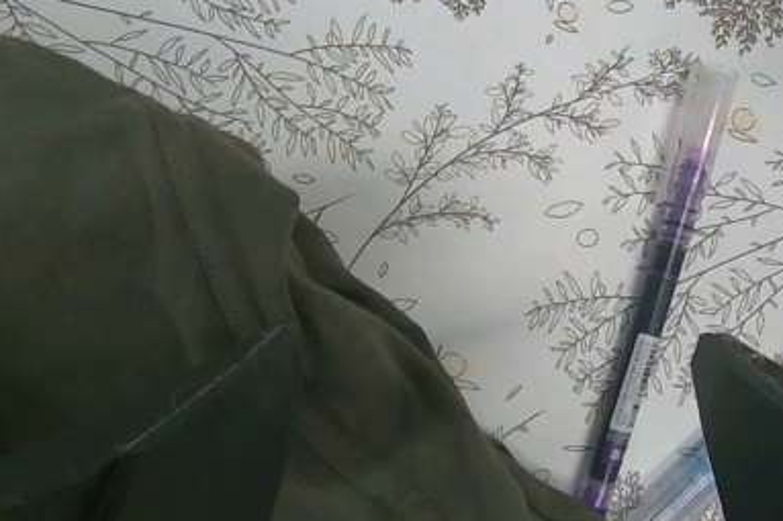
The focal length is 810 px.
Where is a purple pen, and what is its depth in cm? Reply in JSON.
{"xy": [708, 97], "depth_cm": 23.7}
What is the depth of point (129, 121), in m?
0.178
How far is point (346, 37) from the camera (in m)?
0.225
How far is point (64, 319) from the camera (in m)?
0.185
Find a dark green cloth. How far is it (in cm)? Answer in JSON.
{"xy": [72, 244], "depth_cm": 18.2}
